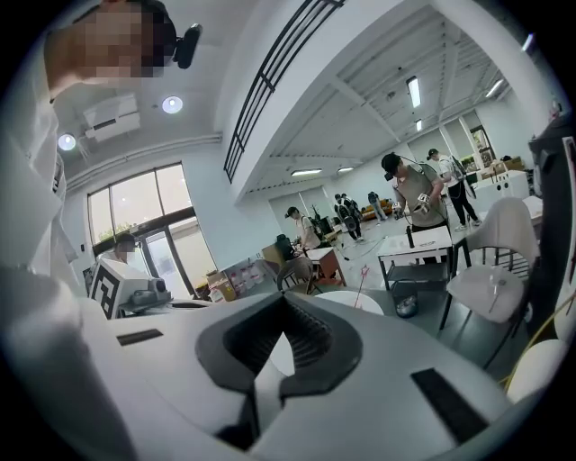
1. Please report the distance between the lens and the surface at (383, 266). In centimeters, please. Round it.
~124cm
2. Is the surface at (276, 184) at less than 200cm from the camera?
No
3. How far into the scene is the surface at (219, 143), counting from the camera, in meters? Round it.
~4.15m
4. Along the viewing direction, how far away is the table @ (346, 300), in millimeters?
~605mm
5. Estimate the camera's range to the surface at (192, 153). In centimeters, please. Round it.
~368cm
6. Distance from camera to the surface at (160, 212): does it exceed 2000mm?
Yes
